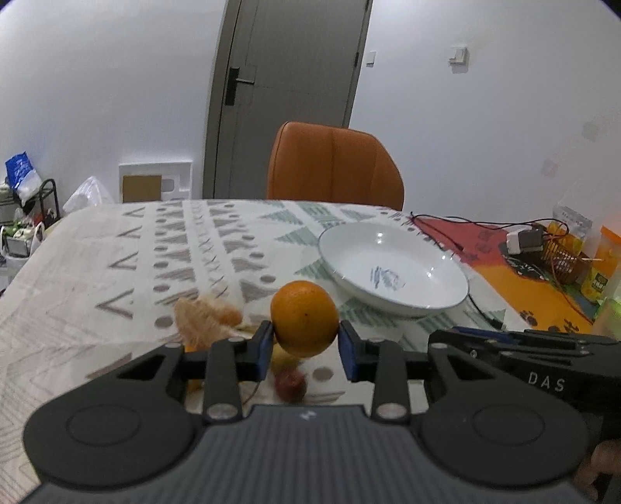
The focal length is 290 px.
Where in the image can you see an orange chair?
(335, 167)

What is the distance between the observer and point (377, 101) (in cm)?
145.0

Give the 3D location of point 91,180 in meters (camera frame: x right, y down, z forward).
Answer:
(-1.186, -0.427, 1.213)

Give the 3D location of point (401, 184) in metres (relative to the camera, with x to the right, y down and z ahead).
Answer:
(0.311, -0.245, 0.899)

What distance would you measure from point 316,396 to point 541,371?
0.167 metres

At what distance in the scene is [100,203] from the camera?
1242mm

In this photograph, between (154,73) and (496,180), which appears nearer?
(496,180)

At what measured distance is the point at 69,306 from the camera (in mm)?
221

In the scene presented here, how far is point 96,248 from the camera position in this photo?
32.2 cm

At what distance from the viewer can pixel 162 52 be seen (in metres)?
1.139

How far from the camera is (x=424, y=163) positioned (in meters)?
1.202

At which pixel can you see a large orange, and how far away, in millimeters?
(304,318), 140 millimeters

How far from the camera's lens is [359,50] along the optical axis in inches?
58.66

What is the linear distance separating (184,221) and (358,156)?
0.635 m

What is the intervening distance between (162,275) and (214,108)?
1477 mm

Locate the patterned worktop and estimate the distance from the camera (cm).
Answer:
(116, 252), 32.4 cm

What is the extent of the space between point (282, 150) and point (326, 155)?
172mm

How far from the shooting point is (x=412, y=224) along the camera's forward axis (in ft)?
1.907

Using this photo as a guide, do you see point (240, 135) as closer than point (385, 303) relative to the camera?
No

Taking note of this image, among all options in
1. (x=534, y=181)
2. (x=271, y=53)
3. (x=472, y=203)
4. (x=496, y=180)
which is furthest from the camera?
(x=271, y=53)
